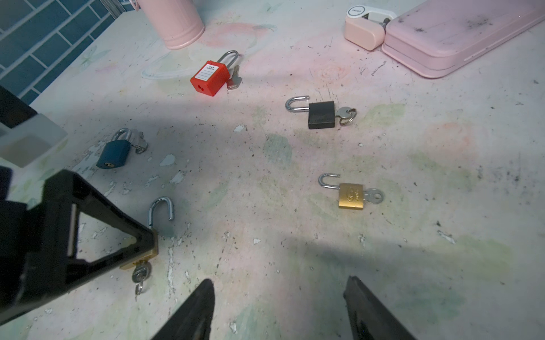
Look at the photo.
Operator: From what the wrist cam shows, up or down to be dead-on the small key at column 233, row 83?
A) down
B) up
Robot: B)
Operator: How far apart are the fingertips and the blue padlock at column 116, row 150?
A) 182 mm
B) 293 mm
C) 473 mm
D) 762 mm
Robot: B)
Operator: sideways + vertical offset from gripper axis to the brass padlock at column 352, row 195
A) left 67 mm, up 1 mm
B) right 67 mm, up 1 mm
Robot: B)
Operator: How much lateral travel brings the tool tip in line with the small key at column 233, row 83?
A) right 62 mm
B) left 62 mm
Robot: B)
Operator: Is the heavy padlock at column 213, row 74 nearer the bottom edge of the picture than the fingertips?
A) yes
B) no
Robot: B)
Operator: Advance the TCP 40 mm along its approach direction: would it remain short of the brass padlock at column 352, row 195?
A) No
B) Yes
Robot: B)
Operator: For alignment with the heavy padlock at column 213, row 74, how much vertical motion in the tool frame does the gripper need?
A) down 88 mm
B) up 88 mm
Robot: B)
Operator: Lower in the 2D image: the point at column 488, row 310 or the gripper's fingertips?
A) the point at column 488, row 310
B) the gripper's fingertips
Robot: A)
